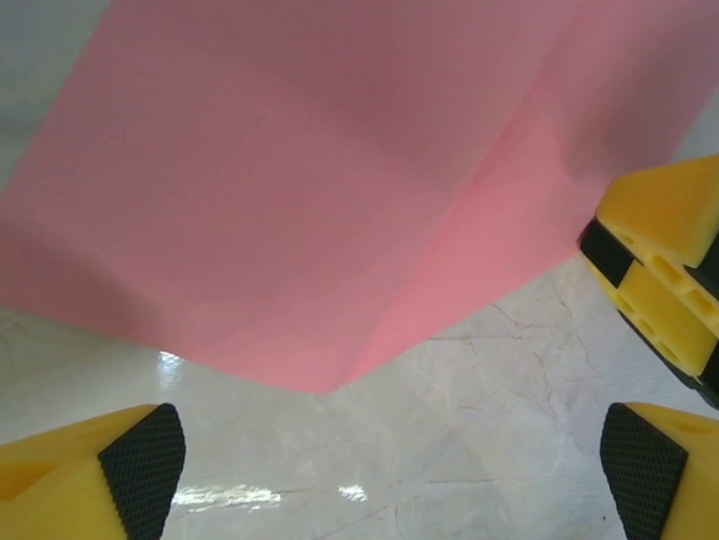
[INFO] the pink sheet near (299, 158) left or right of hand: Left.
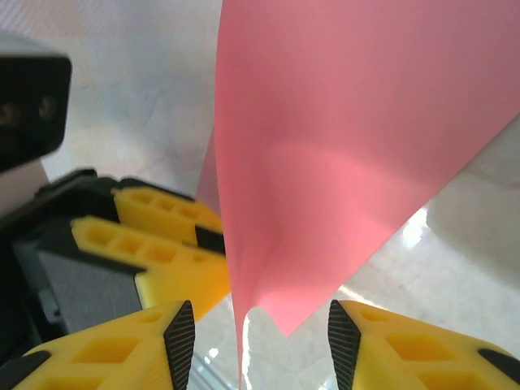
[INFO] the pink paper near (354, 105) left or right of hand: Right.
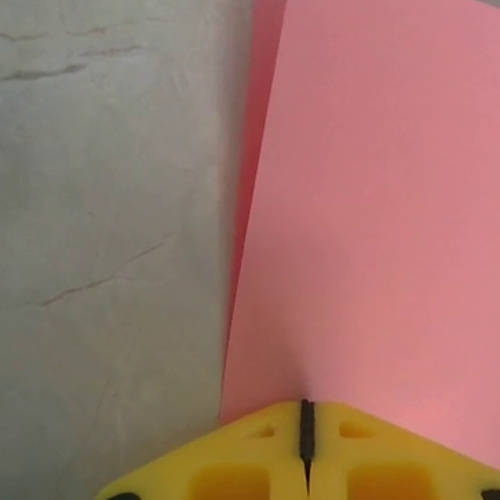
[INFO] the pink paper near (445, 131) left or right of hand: Right.
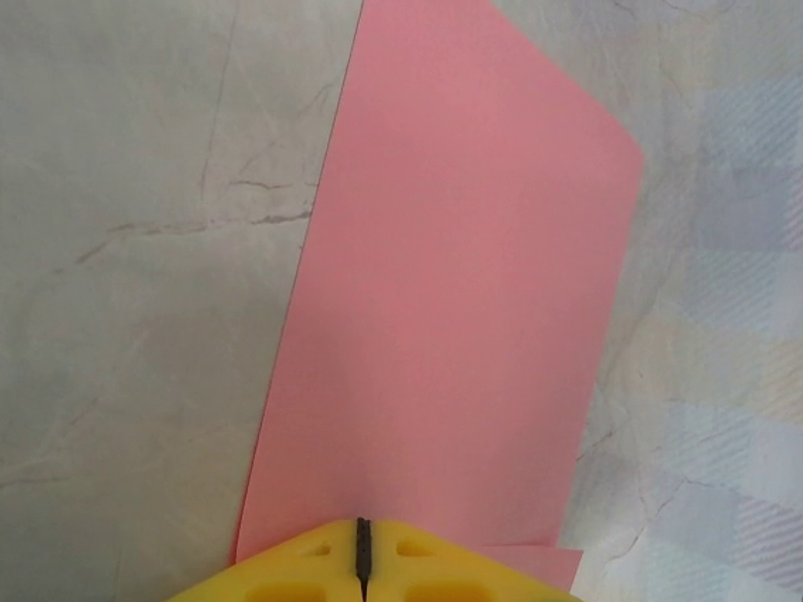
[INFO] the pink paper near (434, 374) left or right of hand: Right.
